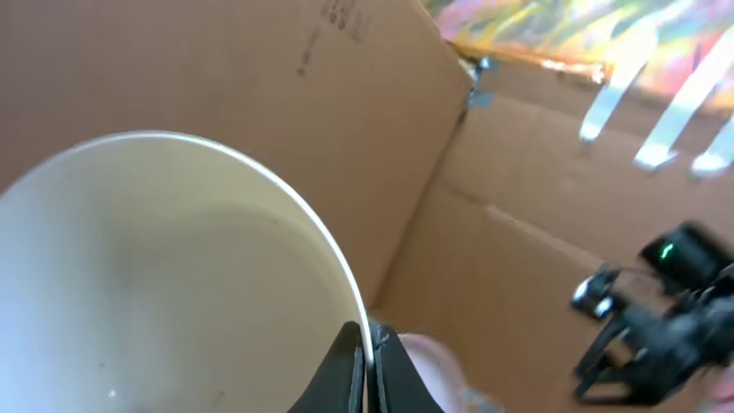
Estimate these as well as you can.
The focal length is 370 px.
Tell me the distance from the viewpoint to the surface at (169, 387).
About 132 millimeters
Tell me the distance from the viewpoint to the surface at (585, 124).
About 947 millimeters
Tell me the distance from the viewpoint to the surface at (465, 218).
About 1084 millimeters
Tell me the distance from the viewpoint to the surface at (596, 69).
About 945 millimeters
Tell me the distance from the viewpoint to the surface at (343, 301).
About 109 millimeters
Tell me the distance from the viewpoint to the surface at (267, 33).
About 536 millimeters
